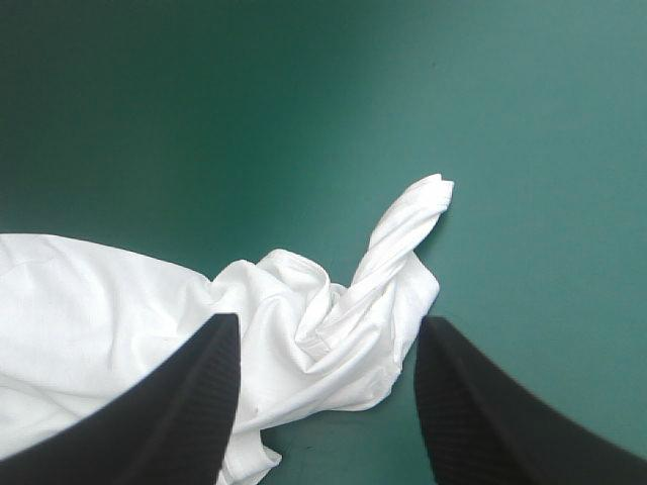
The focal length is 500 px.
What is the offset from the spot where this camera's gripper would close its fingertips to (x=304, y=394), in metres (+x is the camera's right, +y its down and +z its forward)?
(-0.013, 0.088, 0.220)

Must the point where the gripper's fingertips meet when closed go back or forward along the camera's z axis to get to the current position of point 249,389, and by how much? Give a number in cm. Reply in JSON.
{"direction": "forward", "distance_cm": 24.0}

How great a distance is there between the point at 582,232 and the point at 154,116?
404 mm

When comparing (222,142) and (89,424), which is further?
(222,142)

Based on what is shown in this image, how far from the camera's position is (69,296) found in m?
0.440

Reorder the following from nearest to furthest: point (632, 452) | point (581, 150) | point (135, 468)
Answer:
point (135, 468) < point (632, 452) < point (581, 150)

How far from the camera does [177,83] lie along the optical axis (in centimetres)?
51.3

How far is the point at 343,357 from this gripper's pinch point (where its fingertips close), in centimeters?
24.2

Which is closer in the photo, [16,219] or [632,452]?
[632,452]

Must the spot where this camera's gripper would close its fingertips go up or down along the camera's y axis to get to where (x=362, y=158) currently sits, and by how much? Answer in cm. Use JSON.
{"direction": "up", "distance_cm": 8.7}

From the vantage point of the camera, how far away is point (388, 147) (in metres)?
0.450

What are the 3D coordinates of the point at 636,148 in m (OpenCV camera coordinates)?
(0.255, -0.057, 0.410)

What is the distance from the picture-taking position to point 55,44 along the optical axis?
55.8 centimetres

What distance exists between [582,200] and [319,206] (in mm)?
214

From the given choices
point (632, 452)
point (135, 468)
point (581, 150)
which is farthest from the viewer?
point (581, 150)

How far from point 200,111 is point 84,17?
20.1 centimetres

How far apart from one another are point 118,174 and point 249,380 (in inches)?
9.73

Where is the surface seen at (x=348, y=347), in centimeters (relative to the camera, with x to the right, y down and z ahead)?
(1.9, 9.2, 35.7)

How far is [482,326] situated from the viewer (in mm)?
382

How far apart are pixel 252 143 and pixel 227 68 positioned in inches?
3.69

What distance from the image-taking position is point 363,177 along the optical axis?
44.3cm

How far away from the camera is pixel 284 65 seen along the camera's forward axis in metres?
0.500

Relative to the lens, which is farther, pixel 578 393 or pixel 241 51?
pixel 241 51

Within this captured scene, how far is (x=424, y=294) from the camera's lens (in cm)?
38.7

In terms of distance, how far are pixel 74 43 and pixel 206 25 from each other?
0.497 feet

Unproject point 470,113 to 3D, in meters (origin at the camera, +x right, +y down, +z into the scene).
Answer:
(0.132, -0.094, 0.448)

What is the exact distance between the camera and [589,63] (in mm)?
444
